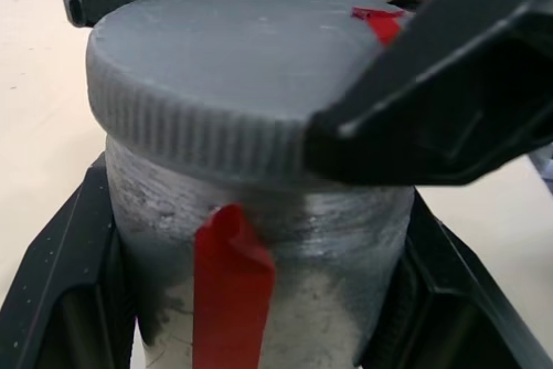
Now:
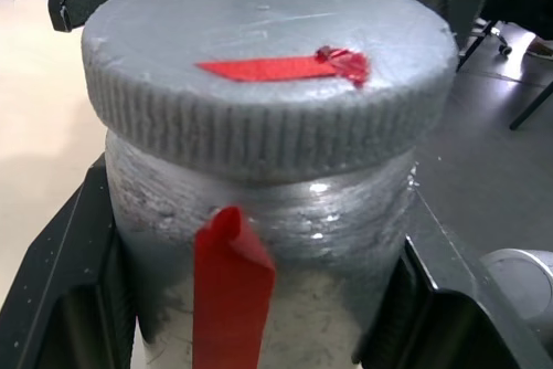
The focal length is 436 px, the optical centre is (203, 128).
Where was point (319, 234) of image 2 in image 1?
moved
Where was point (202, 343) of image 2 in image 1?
on the gripper
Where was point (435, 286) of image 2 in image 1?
on the gripper
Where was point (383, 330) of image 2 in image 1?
on the gripper
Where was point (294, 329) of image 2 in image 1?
on the gripper
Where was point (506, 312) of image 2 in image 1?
on the gripper
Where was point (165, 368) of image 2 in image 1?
on the gripper
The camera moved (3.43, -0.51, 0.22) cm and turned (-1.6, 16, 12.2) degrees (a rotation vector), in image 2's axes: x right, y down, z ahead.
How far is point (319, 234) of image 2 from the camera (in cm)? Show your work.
Match in image 1: it moved, so can't triangulate
Estimated depth ≈ 5.5 cm
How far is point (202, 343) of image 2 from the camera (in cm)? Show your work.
Match in image 1: it moves with the camera, so can't triangulate
Estimated depth ≈ 6.2 cm
